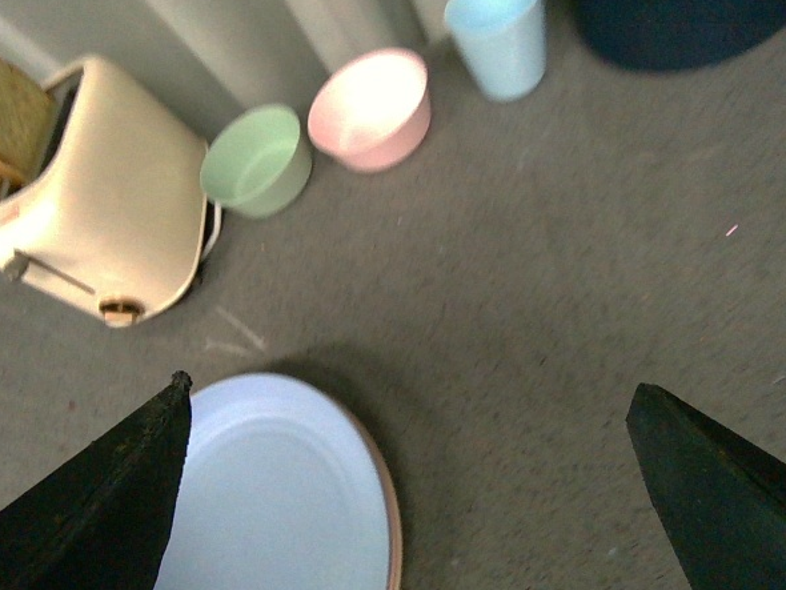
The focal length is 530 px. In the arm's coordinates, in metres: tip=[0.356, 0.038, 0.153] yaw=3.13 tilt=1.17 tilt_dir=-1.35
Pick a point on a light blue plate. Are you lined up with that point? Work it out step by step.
Light blue plate: at (281, 505)
Spot straight below the gripper: (589, 552)
Offset right in the picture ≈ -0.186 m
Offset up in the picture ≈ 0.033 m
Picture right, in the arm's axes = (cos(yaw), sin(yaw)) = (cos(3.13), sin(3.13)) = (-1.000, 0.012)
Picture up, in the arm's axes = (-sin(yaw), cos(yaw)) = (-0.012, -1.000)
Move = offset right · picture right + offset up · picture up = -0.186 · (-1.000, 0.012) + 0.033 · (-0.012, -1.000) = (0.186, -0.035) m
Target = tip + move = (0.356, 0.038) + (0.186, -0.035) = (0.542, 0.003) m
Length of the move = √(0.186² + (-0.035)²) = 0.189 m
Lined up (within 0.02 m)? 0.189 ≥ 0.02, so no
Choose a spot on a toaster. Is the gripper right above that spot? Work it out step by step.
Toaster: at (107, 232)
Spot straight below the gripper: (589, 552)
Offset right in the picture ≈ -0.308 m
Offset up in the picture ≈ 0.233 m
Picture right, in the arm's axes = (cos(yaw), sin(yaw)) = (cos(3.13), sin(3.13)) = (-1.000, 0.012)
Picture up, in the arm's axes = (-sin(yaw), cos(yaw)) = (-0.012, -1.000)
Move = offset right · picture right + offset up · picture up = -0.308 · (-1.000, 0.012) + 0.233 · (-0.012, -1.000) = (0.305, -0.237) m
Target = tip + move = (0.356, 0.038) + (0.305, -0.237) = (0.661, -0.199) m
Length of the move = √(0.305² + (-0.237)²) = 0.386 m
Lined up (within 0.02 m)? 0.386 ≥ 0.02, so no
